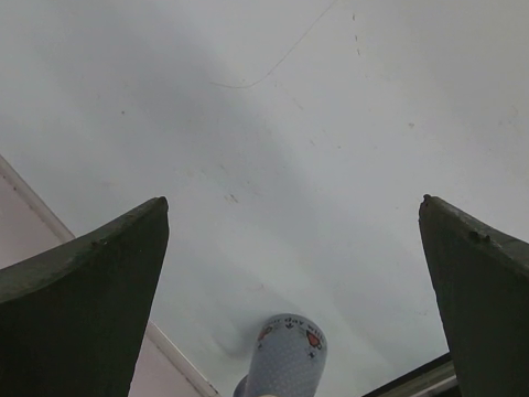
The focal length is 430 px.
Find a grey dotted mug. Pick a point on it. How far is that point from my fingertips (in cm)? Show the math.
Where the fingertips would meet: pixel (293, 205), depth ≈ 14.9 cm
Grey dotted mug: pixel (279, 387), depth ≈ 34.8 cm
Forward = object depth - fingertip depth = 34.8 - 14.9 = 19.9 cm
Right of the fingertips ≈ -1.4 cm
Down from the fingertips ≈ 17.2 cm
Total distance = √(forward² + right² + down²) = √(19.9² + (-1.4)² + 17.2²) = 26.3 cm
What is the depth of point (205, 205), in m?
0.403
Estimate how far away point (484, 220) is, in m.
0.357
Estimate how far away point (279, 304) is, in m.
0.418
